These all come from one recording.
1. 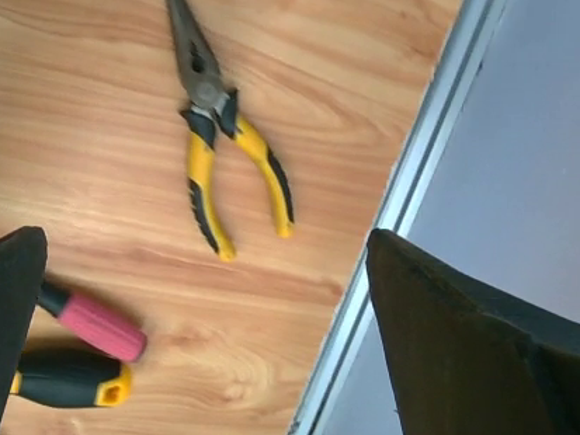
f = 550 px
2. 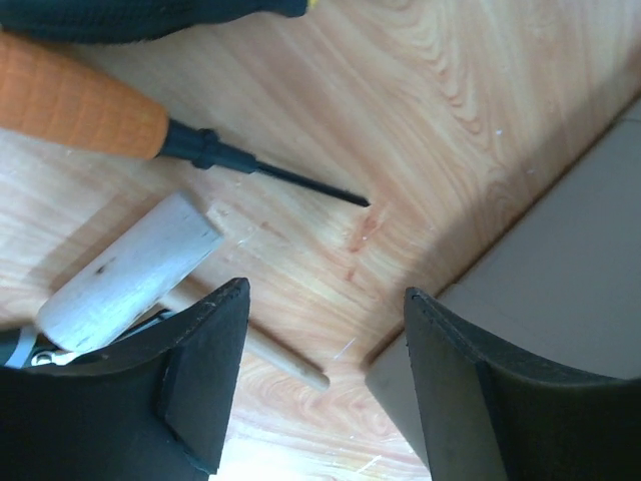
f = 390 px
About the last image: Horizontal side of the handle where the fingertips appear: right
